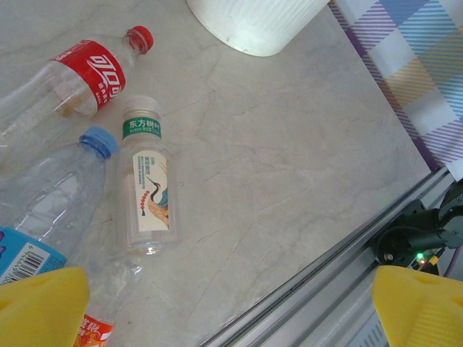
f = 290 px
the green-label bottle @ [148, 196] is the destination; in depth from the camera, the rail @ [319, 288] goes closer
On the horizontal axis of the image, the red-label bottle @ [91, 71] is positioned relative to the gripper on the left.
The vertical direction in the image that takes the gripper toward the rail @ [319, 288] is down.
As the camera sees it, getting the red-label bottle @ [91, 71] to the rail @ [319, 288] takes a move of 9.9 inches to the right, 9.8 inches down and 4.1 inches forward.
From the green-label bottle @ [148, 196], the jaws are off to the right as seen in the photo.
Vertical direction of the red-label bottle @ [91, 71] from the green-label bottle @ [148, 196] in the frame: up
